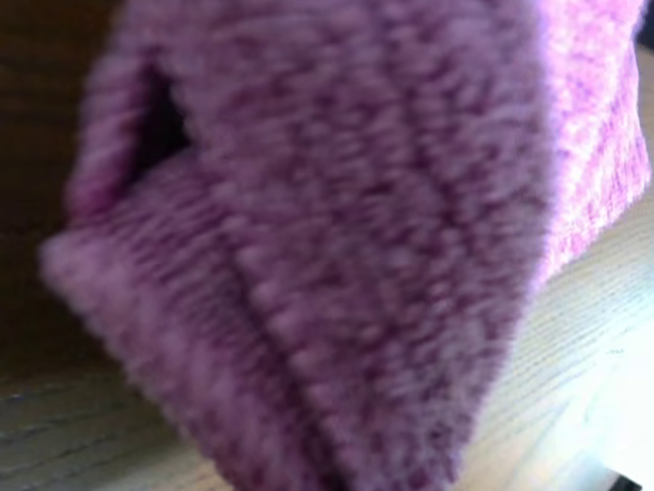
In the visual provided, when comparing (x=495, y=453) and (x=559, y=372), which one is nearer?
(x=495, y=453)

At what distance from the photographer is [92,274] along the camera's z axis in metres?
0.06

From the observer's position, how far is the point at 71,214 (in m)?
0.06

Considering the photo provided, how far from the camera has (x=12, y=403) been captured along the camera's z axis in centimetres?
6.6

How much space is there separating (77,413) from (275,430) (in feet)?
0.11

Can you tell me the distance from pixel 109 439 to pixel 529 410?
0.21 m

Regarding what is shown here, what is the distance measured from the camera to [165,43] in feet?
0.21

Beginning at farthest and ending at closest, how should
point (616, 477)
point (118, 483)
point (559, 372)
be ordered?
1. point (616, 477)
2. point (559, 372)
3. point (118, 483)

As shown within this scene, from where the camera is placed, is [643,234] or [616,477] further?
[616,477]

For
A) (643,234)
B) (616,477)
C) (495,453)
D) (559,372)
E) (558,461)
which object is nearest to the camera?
(495,453)

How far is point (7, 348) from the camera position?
0.209ft

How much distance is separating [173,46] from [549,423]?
0.909ft

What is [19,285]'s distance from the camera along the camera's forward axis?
0.205 feet

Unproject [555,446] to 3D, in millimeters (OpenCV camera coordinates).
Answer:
(142, 125, 281)

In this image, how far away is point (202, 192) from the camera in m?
0.07

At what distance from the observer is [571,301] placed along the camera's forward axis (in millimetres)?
220

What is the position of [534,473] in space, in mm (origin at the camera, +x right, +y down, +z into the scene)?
(122, 134, 267)

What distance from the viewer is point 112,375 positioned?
75 millimetres

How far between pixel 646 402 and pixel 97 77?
0.60m

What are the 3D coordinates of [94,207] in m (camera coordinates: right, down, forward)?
(-0.032, -0.005, 0.065)

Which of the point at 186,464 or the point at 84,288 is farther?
the point at 186,464

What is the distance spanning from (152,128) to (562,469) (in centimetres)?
35.6

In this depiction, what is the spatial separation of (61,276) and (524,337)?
0.18 metres
